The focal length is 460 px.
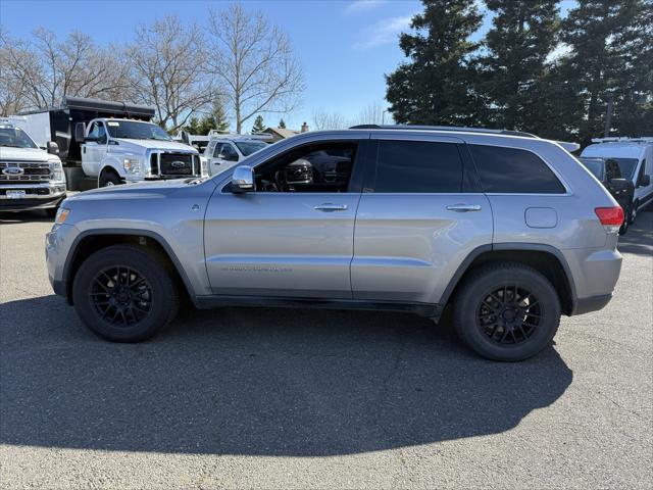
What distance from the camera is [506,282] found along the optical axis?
12.0ft

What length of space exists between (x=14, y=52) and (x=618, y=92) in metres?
49.0

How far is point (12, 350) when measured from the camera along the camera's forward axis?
3764 mm

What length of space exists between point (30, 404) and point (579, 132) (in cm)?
2887

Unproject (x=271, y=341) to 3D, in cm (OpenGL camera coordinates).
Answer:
(-49, -86, -407)

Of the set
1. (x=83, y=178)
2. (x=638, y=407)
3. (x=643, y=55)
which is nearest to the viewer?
(x=638, y=407)

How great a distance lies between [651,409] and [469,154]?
7.34 ft

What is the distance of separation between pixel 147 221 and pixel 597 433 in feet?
11.7

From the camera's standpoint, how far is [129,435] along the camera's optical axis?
2705 millimetres

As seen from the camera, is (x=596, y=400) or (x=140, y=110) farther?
(x=140, y=110)

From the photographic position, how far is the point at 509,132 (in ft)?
13.2

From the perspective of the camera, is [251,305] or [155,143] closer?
[251,305]

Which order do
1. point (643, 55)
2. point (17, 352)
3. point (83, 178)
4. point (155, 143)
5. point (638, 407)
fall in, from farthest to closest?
point (643, 55) → point (83, 178) → point (155, 143) → point (17, 352) → point (638, 407)

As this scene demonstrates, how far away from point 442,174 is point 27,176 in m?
9.36

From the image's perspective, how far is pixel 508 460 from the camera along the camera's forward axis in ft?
8.44

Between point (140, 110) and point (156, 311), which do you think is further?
point (140, 110)

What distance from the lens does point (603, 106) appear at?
25.7 meters

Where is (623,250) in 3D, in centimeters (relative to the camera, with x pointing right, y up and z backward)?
(582, -11, -892)

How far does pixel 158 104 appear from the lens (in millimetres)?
43469

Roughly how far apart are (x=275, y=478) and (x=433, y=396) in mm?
1323

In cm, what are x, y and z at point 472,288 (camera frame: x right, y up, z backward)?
(118, -35, -368)

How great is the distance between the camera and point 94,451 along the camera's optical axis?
101 inches

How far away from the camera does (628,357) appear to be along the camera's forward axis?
13.0 ft
